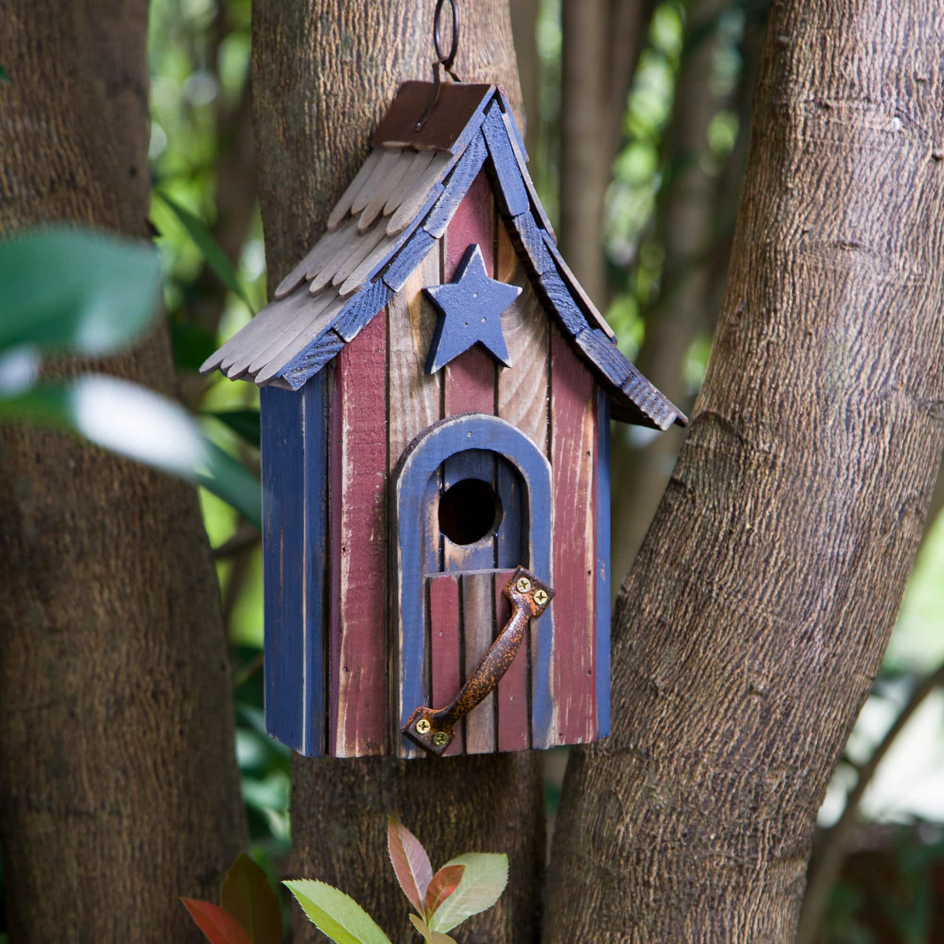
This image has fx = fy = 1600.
(1) Say which is physically larger, the red painted plank at (359, 547) or the blue star ornament.
A) the blue star ornament
B) the red painted plank
Solution: B) the red painted plank
(2) I'd like to know the width of the blue star ornament.
A) 0.021 m
B) 0.032 m
Solution: B) 0.032 m
(3) How wide does the red painted plank at (359, 547) measure?
Solution: 0.020 m
